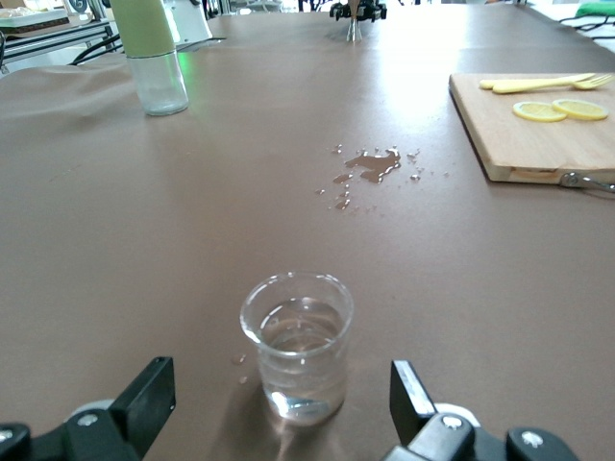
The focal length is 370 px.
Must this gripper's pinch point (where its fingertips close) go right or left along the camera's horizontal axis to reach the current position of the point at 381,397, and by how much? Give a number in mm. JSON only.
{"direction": "right", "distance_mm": 47}

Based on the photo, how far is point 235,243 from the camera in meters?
0.300

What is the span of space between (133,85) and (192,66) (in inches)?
6.19

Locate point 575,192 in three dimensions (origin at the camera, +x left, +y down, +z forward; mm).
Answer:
(-239, -36, 332)

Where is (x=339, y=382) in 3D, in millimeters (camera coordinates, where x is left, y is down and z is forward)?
(-15, 77, 189)

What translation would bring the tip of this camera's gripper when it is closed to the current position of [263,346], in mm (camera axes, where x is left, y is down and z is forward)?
(11, -7, 8)

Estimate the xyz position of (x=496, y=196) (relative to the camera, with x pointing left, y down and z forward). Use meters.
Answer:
(-0.168, -0.033, 0.334)

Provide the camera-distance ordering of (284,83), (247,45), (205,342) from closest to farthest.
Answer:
(205,342), (284,83), (247,45)

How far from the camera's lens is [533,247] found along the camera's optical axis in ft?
0.904

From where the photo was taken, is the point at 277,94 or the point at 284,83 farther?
the point at 284,83

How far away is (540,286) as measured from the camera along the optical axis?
24.4 cm

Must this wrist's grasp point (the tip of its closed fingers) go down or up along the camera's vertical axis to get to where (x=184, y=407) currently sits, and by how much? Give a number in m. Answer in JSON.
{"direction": "down", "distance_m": 0.031}

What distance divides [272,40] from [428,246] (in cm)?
92.3

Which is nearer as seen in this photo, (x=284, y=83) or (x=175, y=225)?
(x=175, y=225)

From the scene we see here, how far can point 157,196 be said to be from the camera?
1.209ft

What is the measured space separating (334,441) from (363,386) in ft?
0.105

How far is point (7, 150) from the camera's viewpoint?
485 millimetres

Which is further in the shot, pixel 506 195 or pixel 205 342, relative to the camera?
pixel 506 195

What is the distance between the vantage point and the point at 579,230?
289 mm

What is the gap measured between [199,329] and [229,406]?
57 mm

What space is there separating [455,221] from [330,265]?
0.384 ft

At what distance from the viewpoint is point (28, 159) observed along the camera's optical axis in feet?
1.498

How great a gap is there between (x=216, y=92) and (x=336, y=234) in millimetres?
460

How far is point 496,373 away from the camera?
0.196 meters

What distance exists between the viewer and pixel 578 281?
0.805 feet

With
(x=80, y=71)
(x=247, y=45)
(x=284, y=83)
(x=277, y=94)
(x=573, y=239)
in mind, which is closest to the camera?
(x=573, y=239)

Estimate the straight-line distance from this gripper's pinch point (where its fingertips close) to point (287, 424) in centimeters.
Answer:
3.8
